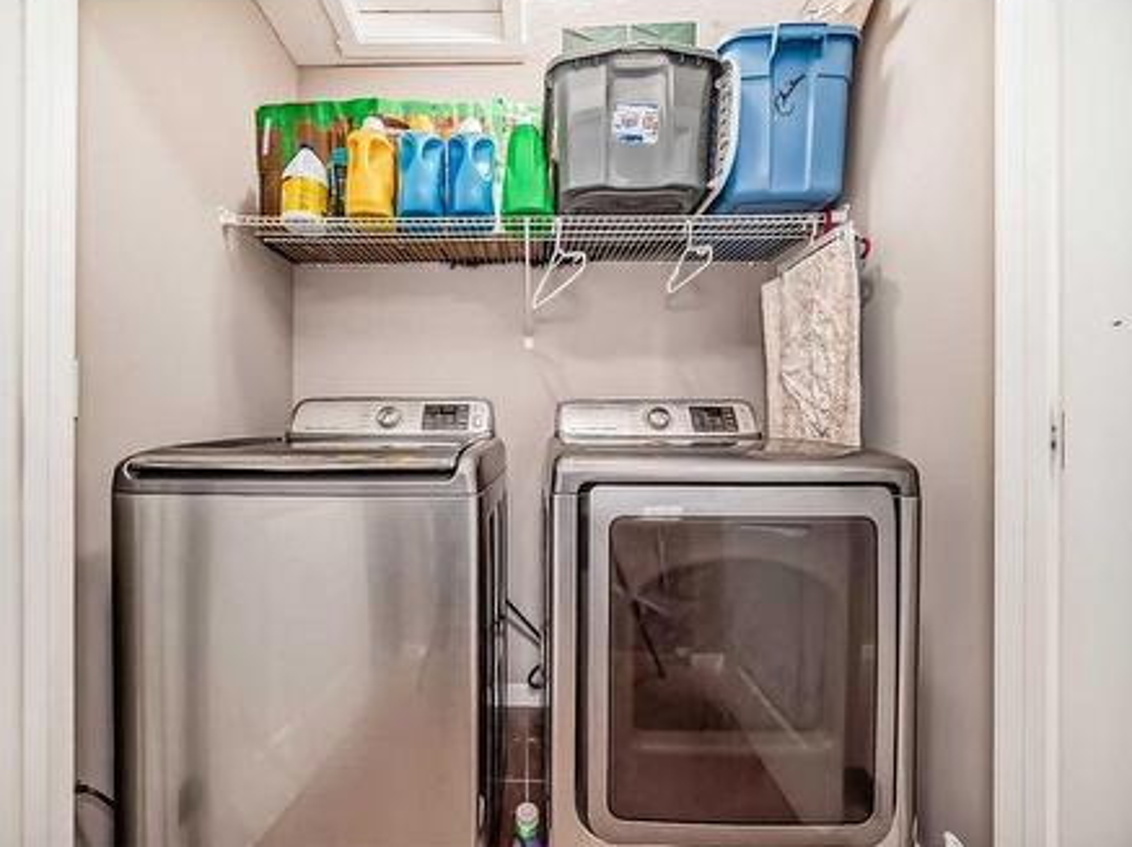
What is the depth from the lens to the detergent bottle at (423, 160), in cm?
162.1
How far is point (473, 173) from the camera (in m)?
1.630
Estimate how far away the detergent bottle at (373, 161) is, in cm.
161.8
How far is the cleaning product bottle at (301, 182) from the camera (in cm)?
163.2
